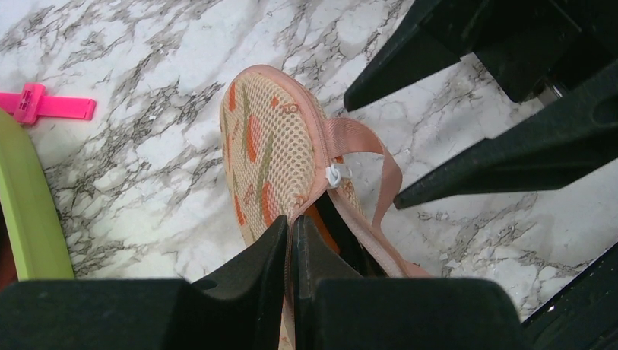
Q1. Between the laundry bag at pixel x=267, y=150 and the surface at x=105, y=125, what's closest to the camera?
A1. The laundry bag at pixel x=267, y=150

Q2. Quick one: how much further out is the surface at x=125, y=62 than the surface at x=533, y=166?
A2. Approx. 27.3 centimetres

Q3. Is the surface at x=489, y=170 further away from the camera than the surface at x=435, y=300?
A3. Yes

Q4. Along the viewing direction, how far away is the surface at x=222, y=72?
A4. Approx. 38.4 centimetres

